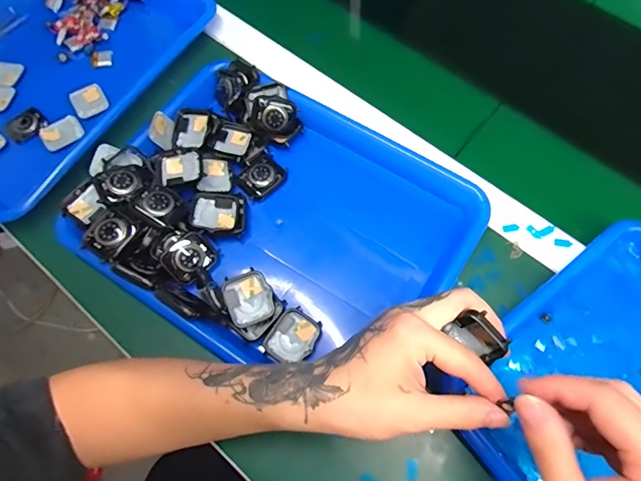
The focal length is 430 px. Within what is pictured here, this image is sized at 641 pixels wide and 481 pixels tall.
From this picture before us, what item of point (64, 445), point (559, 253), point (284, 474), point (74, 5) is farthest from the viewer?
point (74, 5)

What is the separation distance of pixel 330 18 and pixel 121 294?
715mm

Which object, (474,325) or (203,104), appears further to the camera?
(203,104)

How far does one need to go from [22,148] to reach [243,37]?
27.3 centimetres

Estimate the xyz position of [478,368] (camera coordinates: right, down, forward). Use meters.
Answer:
(0.093, 0.075, 0.244)

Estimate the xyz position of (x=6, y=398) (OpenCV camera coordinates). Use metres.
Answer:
(-0.217, 0.110, 0.315)

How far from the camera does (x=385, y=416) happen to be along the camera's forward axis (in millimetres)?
247

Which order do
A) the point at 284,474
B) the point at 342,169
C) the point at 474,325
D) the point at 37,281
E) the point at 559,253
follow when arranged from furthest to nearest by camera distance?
the point at 37,281
the point at 342,169
the point at 559,253
the point at 284,474
the point at 474,325

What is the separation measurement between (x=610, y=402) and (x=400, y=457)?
18.4 centimetres

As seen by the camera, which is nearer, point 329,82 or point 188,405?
point 188,405

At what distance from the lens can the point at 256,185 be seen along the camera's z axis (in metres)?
0.421

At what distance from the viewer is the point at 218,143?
0.429m

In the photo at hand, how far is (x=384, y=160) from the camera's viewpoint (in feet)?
1.406

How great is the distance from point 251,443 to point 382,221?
0.736ft

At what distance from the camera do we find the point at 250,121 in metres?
0.435

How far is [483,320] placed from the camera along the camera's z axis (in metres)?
0.257

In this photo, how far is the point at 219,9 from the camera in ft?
1.630

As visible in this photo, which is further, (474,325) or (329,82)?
(329,82)

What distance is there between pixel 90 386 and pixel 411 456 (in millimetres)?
246

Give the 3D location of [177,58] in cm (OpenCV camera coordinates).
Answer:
(-16.1, -20.7, 50.0)

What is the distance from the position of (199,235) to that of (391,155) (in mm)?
202

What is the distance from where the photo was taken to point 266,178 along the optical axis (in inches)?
16.61

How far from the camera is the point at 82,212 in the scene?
40.4cm
